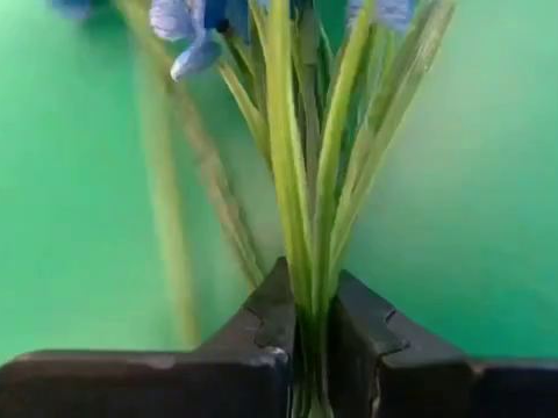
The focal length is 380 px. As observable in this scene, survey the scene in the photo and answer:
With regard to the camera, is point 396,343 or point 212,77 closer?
point 396,343

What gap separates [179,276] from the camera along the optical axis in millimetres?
117

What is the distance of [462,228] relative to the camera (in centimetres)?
11.6

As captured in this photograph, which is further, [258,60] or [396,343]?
[258,60]

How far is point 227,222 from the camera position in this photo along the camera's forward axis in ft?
0.384

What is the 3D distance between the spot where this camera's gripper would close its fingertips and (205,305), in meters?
0.029

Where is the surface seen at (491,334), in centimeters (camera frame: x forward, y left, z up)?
(11.1, -6.2, -3.7)

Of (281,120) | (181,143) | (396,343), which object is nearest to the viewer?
(396,343)

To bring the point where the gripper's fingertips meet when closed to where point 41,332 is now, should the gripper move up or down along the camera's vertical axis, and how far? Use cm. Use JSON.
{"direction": "down", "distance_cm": 2.1}

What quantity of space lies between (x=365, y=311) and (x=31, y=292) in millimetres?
111

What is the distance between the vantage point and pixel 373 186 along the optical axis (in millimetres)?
118

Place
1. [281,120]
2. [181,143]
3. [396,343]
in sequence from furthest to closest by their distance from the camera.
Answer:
[181,143] → [281,120] → [396,343]

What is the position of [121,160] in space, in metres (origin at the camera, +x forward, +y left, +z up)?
(0.123, 0.052, 0.016)

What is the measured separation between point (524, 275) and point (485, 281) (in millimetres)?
11

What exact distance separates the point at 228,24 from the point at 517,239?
4.17 inches

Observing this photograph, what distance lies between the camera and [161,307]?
0.116m

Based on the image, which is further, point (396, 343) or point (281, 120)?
point (281, 120)

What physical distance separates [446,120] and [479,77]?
1.8cm

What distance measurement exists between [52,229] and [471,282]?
5.32 inches

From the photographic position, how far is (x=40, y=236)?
12.4cm

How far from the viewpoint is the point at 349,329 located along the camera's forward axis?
0.066 meters

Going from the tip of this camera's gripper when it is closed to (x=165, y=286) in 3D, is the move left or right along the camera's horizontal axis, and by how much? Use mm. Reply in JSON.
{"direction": "left", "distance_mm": 40}

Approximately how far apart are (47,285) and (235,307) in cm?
6.5

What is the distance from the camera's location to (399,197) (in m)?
0.118

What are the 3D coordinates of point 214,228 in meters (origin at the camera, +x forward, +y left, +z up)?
(0.118, 0.020, -0.006)

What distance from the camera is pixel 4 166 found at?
0.126 m

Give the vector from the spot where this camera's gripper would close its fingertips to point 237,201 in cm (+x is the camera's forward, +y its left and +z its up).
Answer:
(0.8, 1.8, 2.3)
